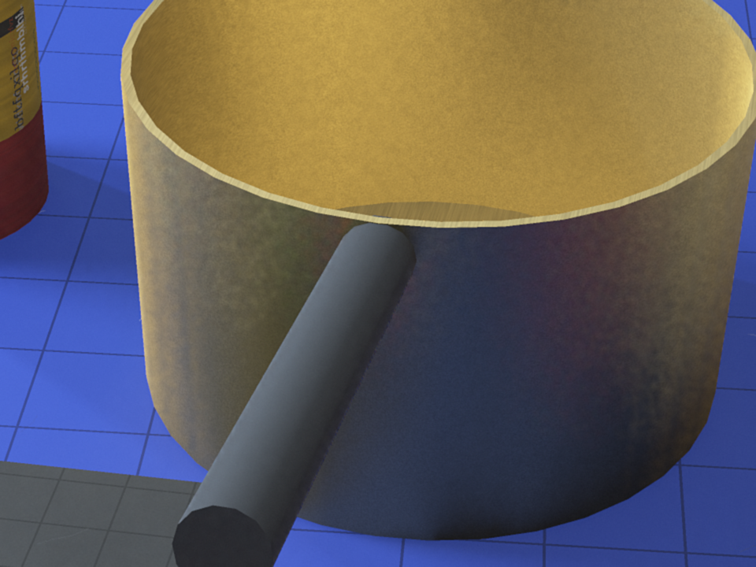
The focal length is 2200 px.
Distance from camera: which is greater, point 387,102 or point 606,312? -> Point 387,102
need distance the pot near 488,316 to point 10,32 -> 0.241 m
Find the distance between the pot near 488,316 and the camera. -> 0.623 m
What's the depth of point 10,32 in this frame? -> 0.774 m
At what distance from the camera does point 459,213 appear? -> 0.820 m
